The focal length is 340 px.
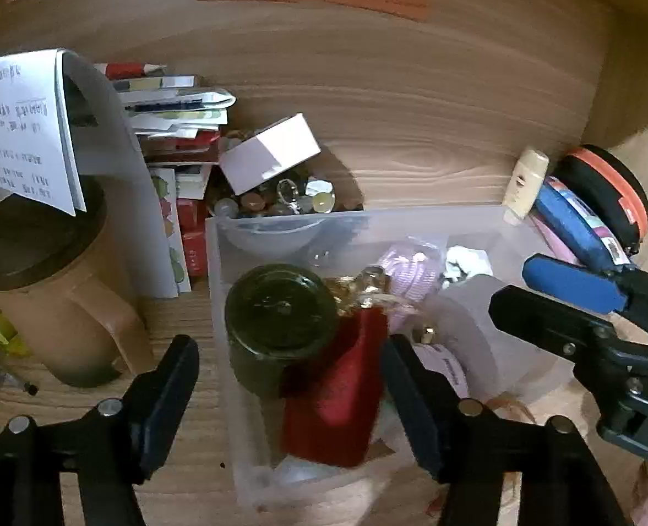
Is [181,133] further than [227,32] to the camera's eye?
No

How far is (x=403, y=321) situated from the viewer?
0.16m

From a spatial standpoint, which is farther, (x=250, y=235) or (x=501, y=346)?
(x=250, y=235)

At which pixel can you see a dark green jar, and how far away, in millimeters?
(280, 316), 125 millimeters

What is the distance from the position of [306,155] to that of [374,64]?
123 millimetres

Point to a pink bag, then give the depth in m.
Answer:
(407,267), 0.203 m

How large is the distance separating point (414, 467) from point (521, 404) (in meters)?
0.08

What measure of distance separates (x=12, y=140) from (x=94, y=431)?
0.376ft

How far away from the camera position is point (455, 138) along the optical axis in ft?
1.13

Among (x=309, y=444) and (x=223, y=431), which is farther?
(x=223, y=431)

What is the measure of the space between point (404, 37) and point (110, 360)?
348mm

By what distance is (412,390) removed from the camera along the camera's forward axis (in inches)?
3.51

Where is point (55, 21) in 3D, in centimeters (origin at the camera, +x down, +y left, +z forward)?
(-20.2, 21.6, 15.6)

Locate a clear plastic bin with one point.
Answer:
(230, 250)

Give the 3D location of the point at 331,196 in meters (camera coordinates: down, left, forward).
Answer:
(-0.053, -0.006, 0.269)

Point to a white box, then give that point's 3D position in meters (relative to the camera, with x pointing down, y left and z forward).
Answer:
(269, 151), at (-0.080, 0.038, 0.231)

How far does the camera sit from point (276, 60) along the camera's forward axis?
0.814 feet

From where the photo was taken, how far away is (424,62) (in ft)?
0.91

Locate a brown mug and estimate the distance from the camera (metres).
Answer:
[54,283], 0.115 metres

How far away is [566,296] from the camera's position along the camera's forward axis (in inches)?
5.32

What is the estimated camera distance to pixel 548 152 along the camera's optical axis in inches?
15.16

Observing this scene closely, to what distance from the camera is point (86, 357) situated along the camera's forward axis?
15.2 cm
